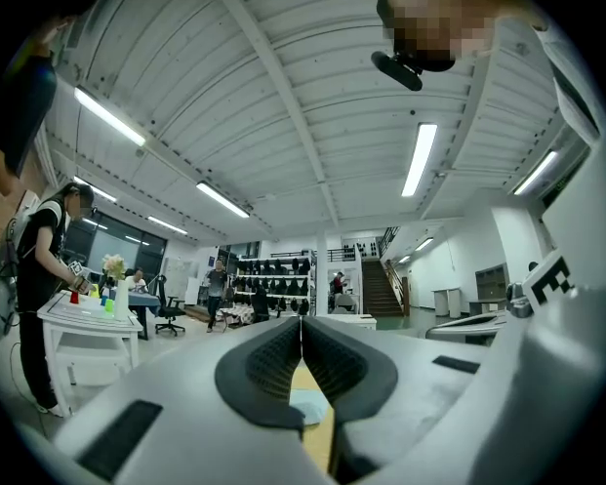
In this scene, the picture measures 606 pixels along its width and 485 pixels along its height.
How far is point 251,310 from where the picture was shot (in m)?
2.647

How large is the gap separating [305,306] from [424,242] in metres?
4.123

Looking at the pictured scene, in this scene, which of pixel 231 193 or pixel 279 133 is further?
pixel 231 193

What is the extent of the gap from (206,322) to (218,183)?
138.74 inches

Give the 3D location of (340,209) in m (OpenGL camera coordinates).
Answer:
(0.828, 0.743, -3.208)

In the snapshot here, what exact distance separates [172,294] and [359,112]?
19.991 ft

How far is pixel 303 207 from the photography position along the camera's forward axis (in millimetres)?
3194

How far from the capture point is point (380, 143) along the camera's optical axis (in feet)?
5.303

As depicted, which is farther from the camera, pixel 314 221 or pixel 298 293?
pixel 314 221

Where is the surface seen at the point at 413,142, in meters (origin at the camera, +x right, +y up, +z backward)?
(1.466, 1.328, -1.486)

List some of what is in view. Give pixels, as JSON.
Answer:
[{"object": "pouch", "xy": [310, 412]}]

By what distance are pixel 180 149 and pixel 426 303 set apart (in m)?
7.257

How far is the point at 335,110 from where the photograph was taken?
4.225ft

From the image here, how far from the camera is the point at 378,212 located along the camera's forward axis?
321.6 cm

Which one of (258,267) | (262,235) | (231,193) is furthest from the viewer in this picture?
(262,235)

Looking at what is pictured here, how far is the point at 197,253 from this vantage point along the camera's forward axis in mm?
4624

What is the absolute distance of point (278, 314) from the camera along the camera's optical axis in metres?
2.756

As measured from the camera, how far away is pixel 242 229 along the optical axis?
425.6cm
